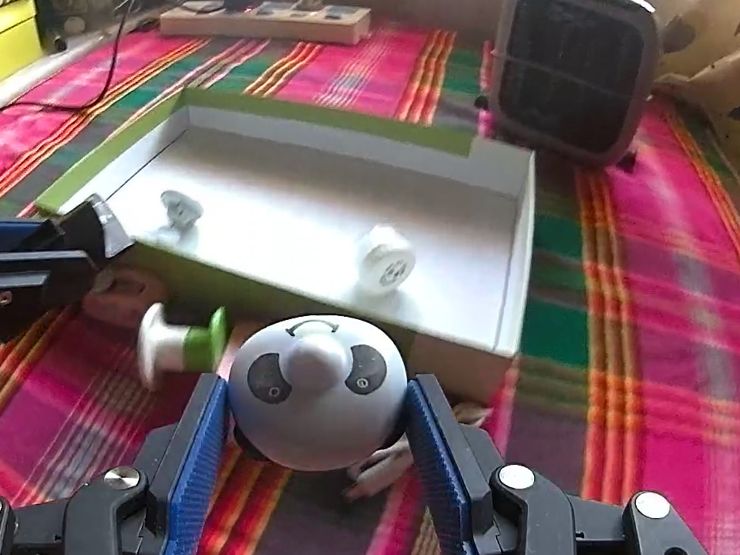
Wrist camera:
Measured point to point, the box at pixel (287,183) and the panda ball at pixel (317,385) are 19.3 cm apart.
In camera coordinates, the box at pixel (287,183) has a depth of 28.4 cm.
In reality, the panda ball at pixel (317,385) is 4.3 cm wide.
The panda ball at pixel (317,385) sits 10.8 cm from the camera.
